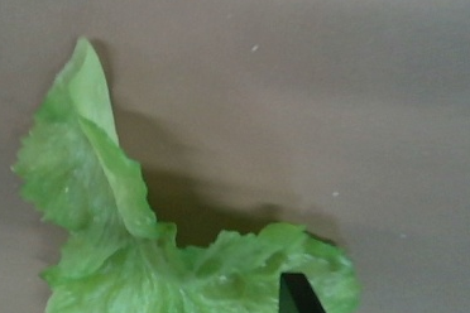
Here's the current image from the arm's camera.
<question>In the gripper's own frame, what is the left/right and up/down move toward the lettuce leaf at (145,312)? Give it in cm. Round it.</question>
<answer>0 to the right, 3 down</answer>
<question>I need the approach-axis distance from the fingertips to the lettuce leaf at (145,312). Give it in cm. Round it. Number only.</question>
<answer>3</answer>
